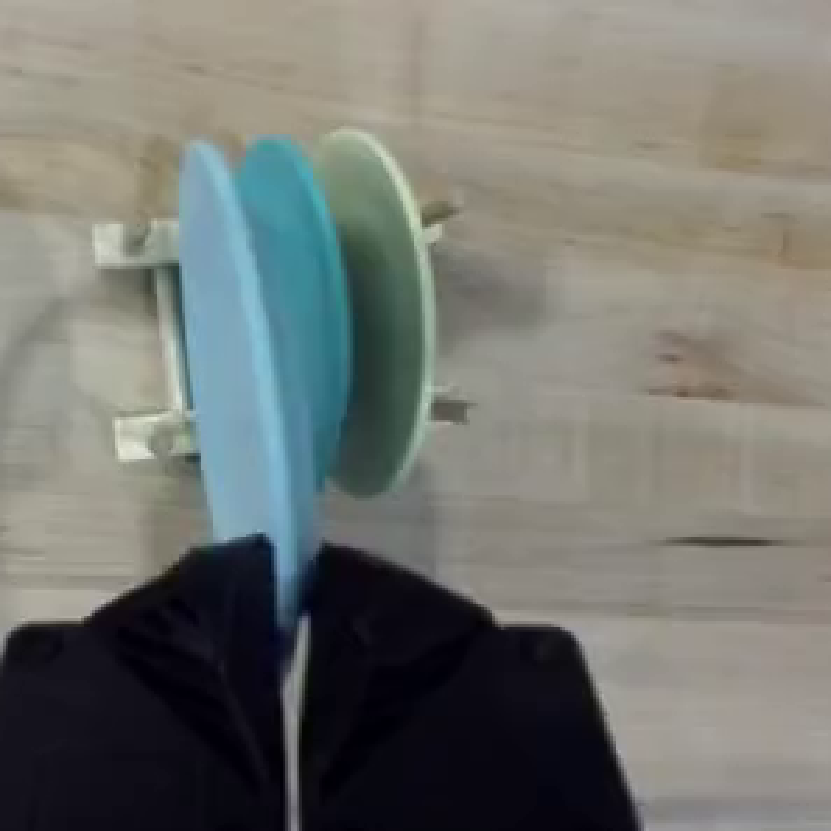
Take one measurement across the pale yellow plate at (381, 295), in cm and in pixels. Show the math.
Actual size ≈ 9.9 cm
Opposite edges: (374, 136), (393, 485)
Apparent size = √((393 − 374)² + (485 − 136)²) = 350 px
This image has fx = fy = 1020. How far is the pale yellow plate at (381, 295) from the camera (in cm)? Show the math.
Distance = focal length × actual size / apparent size = 1020 × 9.9 / 350 = 28.9 cm
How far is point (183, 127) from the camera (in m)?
0.370
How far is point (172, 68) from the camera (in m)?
0.367
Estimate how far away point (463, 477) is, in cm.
40.2
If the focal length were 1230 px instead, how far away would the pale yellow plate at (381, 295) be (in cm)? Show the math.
Distance = focal length × actual size / apparent size = 1230 × 9.9 / 350 = 34.8 cm
